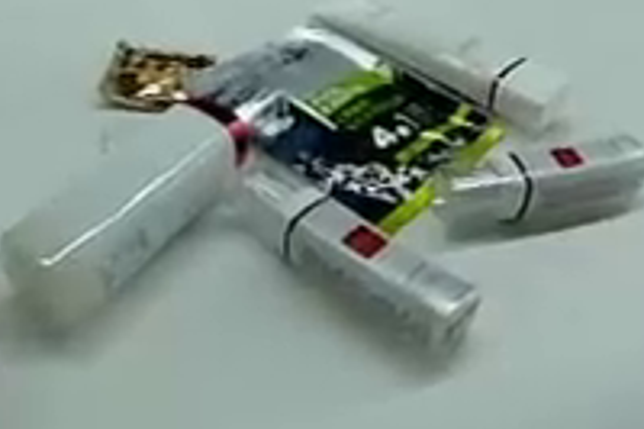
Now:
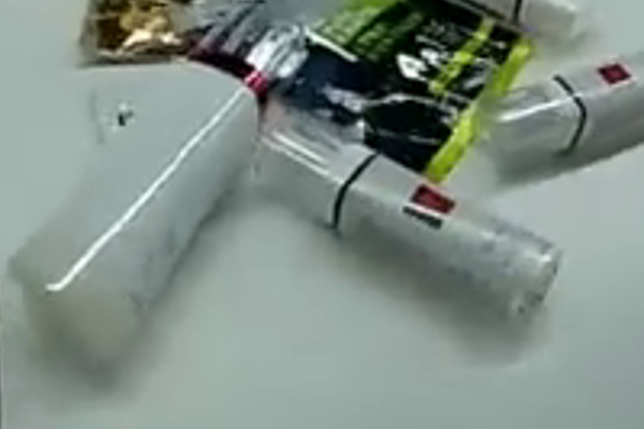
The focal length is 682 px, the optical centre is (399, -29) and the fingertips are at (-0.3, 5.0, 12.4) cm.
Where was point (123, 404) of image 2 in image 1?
[82, 365]
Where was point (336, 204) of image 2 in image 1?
[286, 234]
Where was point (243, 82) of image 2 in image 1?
[225, 127]
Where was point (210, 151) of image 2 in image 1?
[188, 179]
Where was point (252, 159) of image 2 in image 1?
[227, 195]
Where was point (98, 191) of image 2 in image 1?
[82, 193]
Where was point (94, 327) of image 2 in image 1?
[63, 298]
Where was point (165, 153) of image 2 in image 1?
[147, 174]
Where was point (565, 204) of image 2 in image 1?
[504, 262]
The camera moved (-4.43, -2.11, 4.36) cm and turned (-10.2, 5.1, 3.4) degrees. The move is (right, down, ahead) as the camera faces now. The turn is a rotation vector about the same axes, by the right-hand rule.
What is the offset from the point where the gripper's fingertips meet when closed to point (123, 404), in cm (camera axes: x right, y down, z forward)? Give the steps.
Match in image 1: (82, 365)
Lens distortion: significant, but it mostly cancels in the depth
With the camera's turn undone = (82, 365) rotated by (10.2, -5.1, -3.4) degrees = (56, 248)
Parallax in y = 248 − 404 = -156 px
Pixels from centre = 248 − (-29) = 277 px
Depth = (focal length × move down − pixels from centre × move ahead) / parallax = (682 × (-2.11) − 277 × 4.36) / (-156) = (-1439.02 − 1207.72) / (-156) = -2646.74 / (-156) = 17.0 cm
Right of the camera ≈ -8.7 cm
Down from the camera ≈ 13.6 cm
From the fingertips = (right, down, depth) − fingertips = (-8.7, 13.6, 17.0) − (-0.3, 5.0, 12.4) = (-8.4, 8.6, 4.6) cm
Would closing now pinch that exact spot? no
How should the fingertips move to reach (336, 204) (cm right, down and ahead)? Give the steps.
Match in image 1: (286, 234)
Lens distortion: significant, but it mostly cancels in the depth
With the camera's turn undone = (286, 234) rotated by (10.2, -5.1, -3.4) degrees = (242, 113)
Parallax in x = 242 − 336 = -94 px
Pixels from centre = 242 − 399 = -157 px
Depth = (focal length × move right − pixels from centre × move ahead) / parallax = (682 × (-4.43) − (-157) × 4.36) / (-94) = (-3021.26 − (-684.52)) / (-94) = -2336.74 / (-94) = 24.9 cm
Right of the camera ≈ -2.4 cm
Down from the camera ≈ 8.9 cm
From the fingertips = (right, down, depth) − fingertips = (-2.4, 8.9, 24.9) − (-0.3, 5.0, 12.4) = (-2.1, 3.9, 12.5) cm
Would closing now pinch that exact spot? no
